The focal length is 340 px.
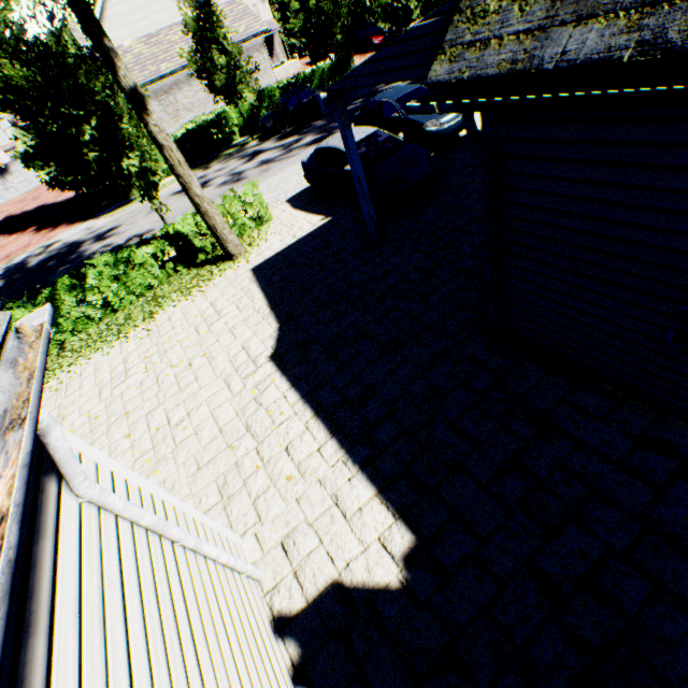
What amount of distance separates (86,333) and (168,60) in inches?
957

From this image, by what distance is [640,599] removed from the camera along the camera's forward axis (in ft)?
9.77

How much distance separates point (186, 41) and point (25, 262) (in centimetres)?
1904

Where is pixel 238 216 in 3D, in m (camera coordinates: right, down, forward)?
(-3.47, -4.18, 11.29)

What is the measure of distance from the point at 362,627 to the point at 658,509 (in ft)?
10.3

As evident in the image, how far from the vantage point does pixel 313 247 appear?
9562 millimetres

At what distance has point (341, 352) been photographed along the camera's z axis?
630 cm

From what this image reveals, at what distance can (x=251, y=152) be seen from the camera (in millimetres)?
21203

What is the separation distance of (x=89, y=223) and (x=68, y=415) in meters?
19.1

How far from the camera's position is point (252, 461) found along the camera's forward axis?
207 inches

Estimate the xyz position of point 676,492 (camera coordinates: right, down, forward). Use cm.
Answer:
(329, 147, 340)

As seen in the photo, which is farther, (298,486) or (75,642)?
(298,486)

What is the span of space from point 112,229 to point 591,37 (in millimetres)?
21856

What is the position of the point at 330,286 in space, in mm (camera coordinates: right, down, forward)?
(-310, -1326, 7930)

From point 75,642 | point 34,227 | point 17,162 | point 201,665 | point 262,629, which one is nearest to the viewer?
point 75,642

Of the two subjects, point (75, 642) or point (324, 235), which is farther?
point (324, 235)

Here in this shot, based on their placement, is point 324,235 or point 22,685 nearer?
point 22,685

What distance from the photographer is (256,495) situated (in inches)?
190

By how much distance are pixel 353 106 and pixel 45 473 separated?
950 inches

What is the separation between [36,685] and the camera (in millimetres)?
1445

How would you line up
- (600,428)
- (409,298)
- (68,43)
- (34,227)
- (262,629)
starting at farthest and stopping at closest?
(34,227), (68,43), (409,298), (600,428), (262,629)

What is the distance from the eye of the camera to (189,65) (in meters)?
19.0

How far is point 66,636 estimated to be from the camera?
1.69 metres
